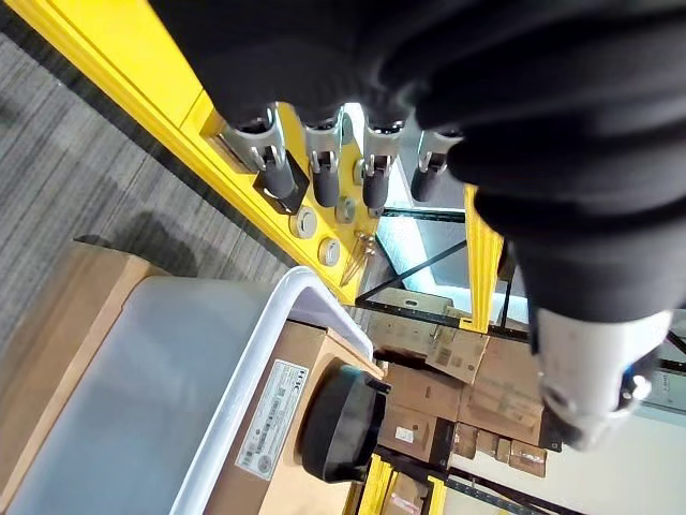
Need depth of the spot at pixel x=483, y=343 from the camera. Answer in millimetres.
Somewhere near 1711 mm.
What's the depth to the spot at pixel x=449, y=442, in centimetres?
Its depth is about 195.4 cm.
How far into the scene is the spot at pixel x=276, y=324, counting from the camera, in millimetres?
Approximately 434 mm.
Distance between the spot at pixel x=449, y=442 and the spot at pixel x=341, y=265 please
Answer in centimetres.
Somewhere around 143.1 cm.
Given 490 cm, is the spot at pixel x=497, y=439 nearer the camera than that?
yes
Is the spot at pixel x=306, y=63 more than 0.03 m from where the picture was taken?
yes
